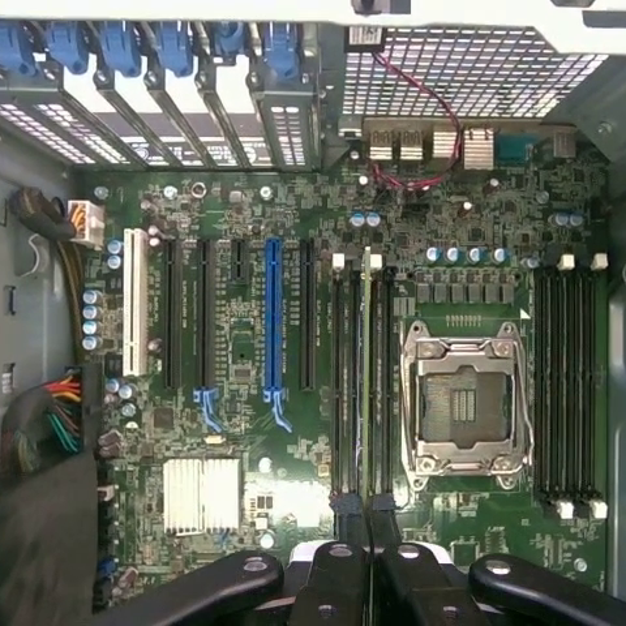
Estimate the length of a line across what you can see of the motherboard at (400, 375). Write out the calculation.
Real size ≈ 30.3 cm
Edge pixels: (106, 385), (604, 369)
Apparent size = √((604 − 106)² + (385 − 369)²) = 498 px
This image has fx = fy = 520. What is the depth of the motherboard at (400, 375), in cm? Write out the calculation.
Depth = focal length × real size / apparent size = 520 × 30.3 / 498 = 31.6 cm
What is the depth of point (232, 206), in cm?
31.4
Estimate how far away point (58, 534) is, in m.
0.244
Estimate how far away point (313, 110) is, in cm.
22.6
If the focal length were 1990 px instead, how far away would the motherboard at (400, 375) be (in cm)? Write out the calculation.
Depth = focal length × real size / apparent size = 1990 × 30.3 / 498 = 121.1 cm
